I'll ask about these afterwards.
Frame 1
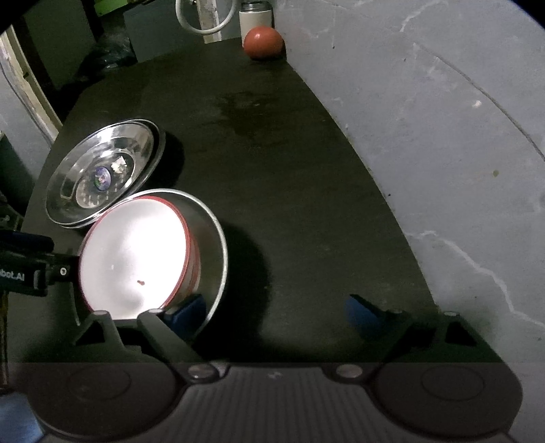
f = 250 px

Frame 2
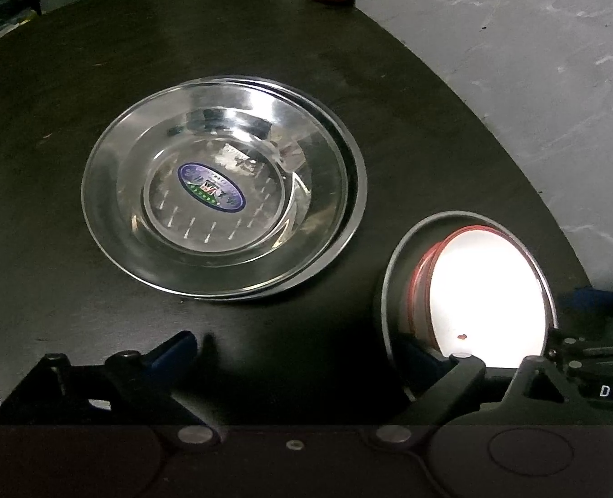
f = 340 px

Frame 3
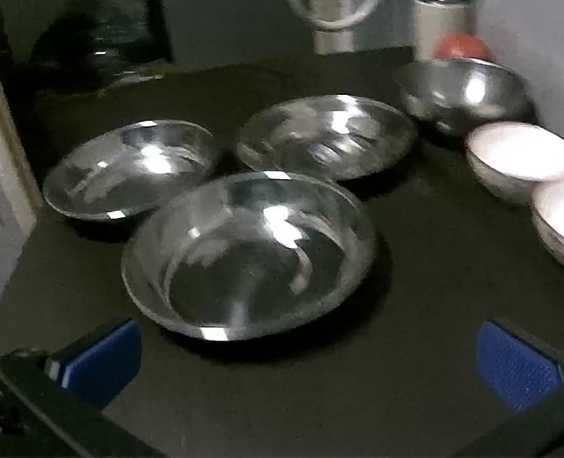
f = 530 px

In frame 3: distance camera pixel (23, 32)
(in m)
1.783
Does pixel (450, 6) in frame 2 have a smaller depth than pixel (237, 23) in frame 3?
yes
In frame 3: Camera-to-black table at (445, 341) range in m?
0.293
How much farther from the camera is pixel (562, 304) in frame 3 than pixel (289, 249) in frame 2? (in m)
0.111
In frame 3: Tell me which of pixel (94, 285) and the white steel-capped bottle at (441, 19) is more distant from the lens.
white steel-capped bottle at (441, 19)
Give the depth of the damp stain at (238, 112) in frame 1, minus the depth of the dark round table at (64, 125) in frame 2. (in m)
0.086
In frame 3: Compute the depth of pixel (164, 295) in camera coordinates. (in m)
0.336
